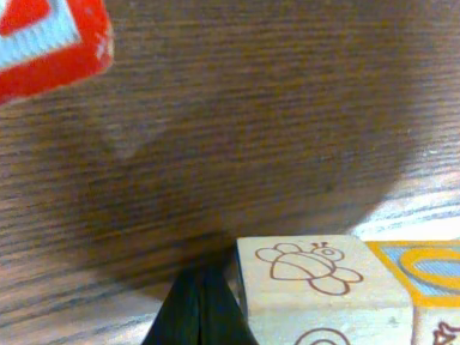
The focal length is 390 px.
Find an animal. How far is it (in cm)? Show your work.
Location: (310, 266)
Edges: (260, 249), (361, 279)
Apparent span = √((361 - 260)² + (279 - 249)²) = 105 px
True span ≈ 2.2 cm
Depth = focal length · true span / apparent span = 390 · 2.2 / 105 = 8.2 cm
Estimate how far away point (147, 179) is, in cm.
8.6
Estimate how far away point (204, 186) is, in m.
0.092
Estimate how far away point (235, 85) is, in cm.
8.8
